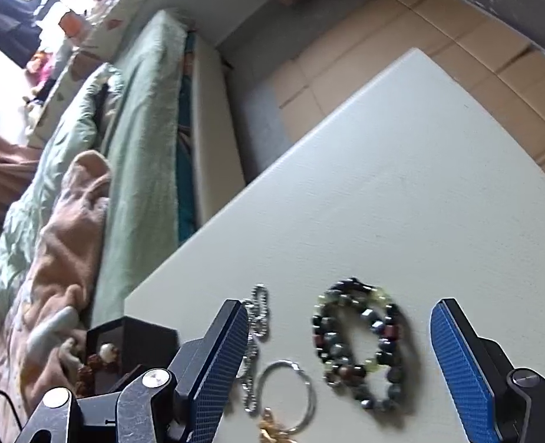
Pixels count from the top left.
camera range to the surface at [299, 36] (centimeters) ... 131
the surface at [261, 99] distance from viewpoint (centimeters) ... 129
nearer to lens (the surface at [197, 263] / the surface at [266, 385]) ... surface at [266, 385]
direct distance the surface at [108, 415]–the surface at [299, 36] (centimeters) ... 146
